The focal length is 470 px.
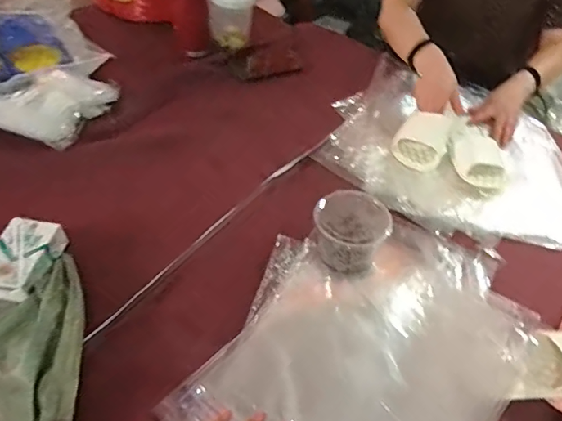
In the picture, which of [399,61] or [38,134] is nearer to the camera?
[38,134]

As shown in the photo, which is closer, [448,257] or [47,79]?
[448,257]

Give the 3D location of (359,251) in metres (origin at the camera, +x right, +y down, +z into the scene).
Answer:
(0.117, 0.061, 0.684)

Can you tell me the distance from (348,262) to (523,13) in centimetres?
77.4

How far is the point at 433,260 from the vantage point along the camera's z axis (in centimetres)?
70.9

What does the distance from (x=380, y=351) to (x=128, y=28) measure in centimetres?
94.9

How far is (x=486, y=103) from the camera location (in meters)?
0.975

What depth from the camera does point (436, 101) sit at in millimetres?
887

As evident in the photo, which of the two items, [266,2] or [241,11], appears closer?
[241,11]

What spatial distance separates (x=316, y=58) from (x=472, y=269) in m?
0.618

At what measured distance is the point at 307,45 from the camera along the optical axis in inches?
43.79

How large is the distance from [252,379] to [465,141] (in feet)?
1.946

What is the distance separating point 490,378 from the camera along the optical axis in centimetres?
57.4

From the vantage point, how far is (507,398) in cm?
55.6

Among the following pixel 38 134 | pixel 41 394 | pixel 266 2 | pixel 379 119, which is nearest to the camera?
pixel 41 394

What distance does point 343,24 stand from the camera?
2254mm

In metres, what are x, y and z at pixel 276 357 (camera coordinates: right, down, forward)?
(-0.003, 0.188, 0.599)

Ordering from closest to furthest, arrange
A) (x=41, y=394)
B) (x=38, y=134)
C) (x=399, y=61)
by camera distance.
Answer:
(x=41, y=394) < (x=38, y=134) < (x=399, y=61)

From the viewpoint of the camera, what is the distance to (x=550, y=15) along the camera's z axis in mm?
1024

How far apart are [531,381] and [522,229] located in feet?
1.067

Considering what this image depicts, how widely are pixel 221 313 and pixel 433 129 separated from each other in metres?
0.529

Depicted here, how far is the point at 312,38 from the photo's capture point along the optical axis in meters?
1.145

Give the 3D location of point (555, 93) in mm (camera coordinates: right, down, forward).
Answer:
(725, -311, 1174)
